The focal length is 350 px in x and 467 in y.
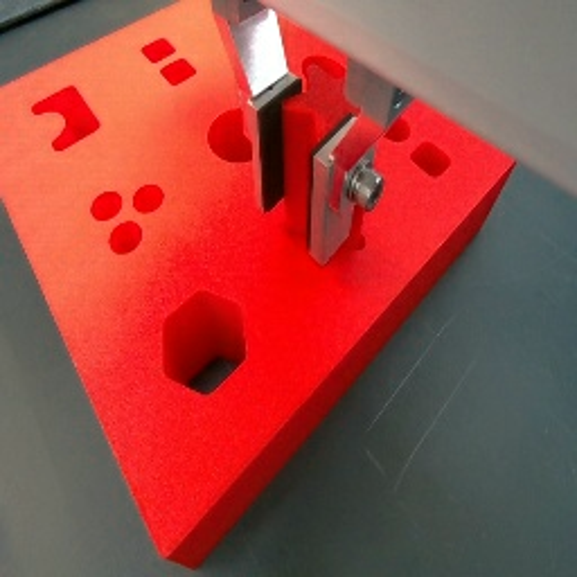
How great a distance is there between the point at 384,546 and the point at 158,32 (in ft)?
0.867

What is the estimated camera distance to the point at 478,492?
165mm

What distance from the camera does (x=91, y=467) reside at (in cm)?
16.7

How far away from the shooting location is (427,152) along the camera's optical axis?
198mm

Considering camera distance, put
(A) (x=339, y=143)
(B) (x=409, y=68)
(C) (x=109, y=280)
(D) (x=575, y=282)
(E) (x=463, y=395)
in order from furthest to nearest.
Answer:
(D) (x=575, y=282)
(E) (x=463, y=395)
(C) (x=109, y=280)
(A) (x=339, y=143)
(B) (x=409, y=68)

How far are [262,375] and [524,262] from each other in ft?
0.621

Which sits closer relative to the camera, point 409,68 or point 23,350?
point 409,68

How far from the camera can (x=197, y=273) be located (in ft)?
0.512

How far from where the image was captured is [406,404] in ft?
0.600

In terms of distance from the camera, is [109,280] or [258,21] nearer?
[258,21]

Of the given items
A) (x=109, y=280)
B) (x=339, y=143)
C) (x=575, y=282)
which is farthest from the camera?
(x=575, y=282)

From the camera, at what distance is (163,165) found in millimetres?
185

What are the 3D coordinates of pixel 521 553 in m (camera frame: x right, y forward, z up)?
(0.106, 0.155, -0.088)

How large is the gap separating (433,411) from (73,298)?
17.7 cm

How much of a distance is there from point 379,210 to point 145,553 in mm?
160

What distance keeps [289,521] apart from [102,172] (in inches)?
6.27

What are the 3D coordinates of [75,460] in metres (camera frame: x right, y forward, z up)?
(-0.100, 0.169, -0.063)

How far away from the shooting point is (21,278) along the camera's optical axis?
0.213 meters

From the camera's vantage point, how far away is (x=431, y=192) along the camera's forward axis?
0.181m

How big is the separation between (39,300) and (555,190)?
35.1 cm

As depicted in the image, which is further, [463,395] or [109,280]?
[463,395]

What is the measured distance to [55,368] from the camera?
18.9 centimetres

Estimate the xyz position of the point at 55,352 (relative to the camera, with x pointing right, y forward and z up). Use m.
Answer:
(-0.125, 0.193, -0.027)
